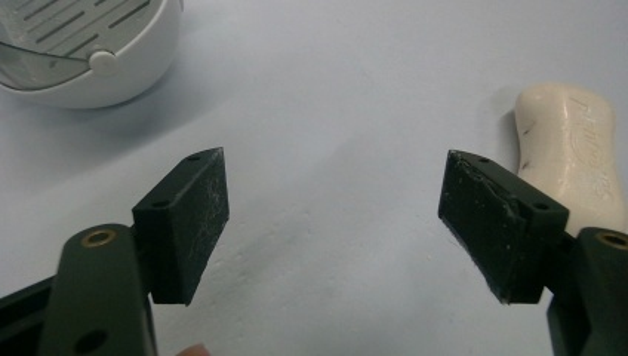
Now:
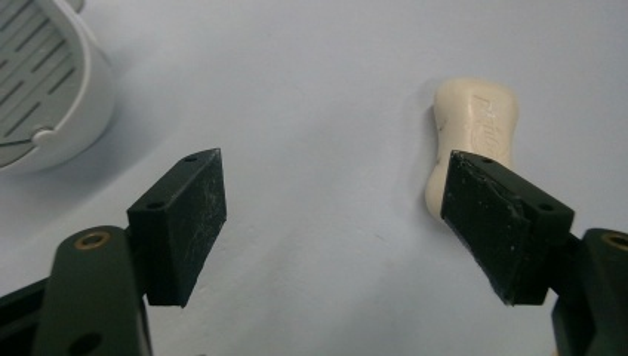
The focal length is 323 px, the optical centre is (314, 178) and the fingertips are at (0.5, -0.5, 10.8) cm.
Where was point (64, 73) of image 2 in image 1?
[132, 8]
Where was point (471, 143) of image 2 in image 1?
[571, 145]
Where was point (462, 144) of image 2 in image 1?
[558, 147]
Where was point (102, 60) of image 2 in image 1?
[179, 3]
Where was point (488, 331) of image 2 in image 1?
out of view
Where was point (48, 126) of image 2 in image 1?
[108, 50]
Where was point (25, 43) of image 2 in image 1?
out of view
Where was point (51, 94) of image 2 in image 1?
[112, 27]
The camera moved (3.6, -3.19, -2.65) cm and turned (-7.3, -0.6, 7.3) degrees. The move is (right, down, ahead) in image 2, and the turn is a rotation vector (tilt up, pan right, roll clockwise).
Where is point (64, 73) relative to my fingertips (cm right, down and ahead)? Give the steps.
Same point in image 1: (132, 8)
Lens distortion: small
Corrected for the turn = (132, 8) rotated by (7.3, 0.6, -7.3) degrees = (99, -20)
Parallax in y = -20 - 73 = -93 px
Pixels from centre = -20 - 178 = -198 px
Depth = (focal length * move down - pixels from centre * move ahead) / parallax = (323 * (-3.19) - (-198) * (-2.65)) / (-93) = (-1030.37 - 524.7) / (-93) = -1555.07 / (-93) = 16.7 cm
Right of the camera: about -13.1 cm
Down from the camera: about -5.5 cm
From the fingertips = (right, down, depth) - fingertips = (-13.1, -5.5, 16.7) - (0.5, -0.5, 10.8) = (-13.6, -5.0, 5.9) cm
Between the fingers? no
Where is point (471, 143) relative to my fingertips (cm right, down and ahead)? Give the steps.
Same point in image 1: (571, 145)
Lens distortion: small
Corrected for the turn = (571, 145) rotated by (7.3, 0.6, -7.3) degrees = (575, 68)
Parallax in x = 575 - 471 = 104 px
Pixels from centre = 575 - 314 = 261 px
Depth = (focal length * move right - pixels from centre * move ahead) / parallax = (323 * 3.6 - 261 * (-2.65)) / 104 = (1162.8 - (-691.65)) / 104 = 1854.45 / 104 = 17.8 cm
Right of the camera = (x - centre x) * depth / focal length = (471 - 314) * 17.8 / 323 = 8.7 cm
Down from the camera = (y - centre y) * depth / focal length = (143 - 178) * 17.8 / 323 = -1.9 cm
From the fingertips = (right, down, depth) - fingertips = (8.7, -1.9, 17.8) - (0.5, -0.5, 10.8) = (8.2, -1.4, 7.0) cm
Between the fingers? no
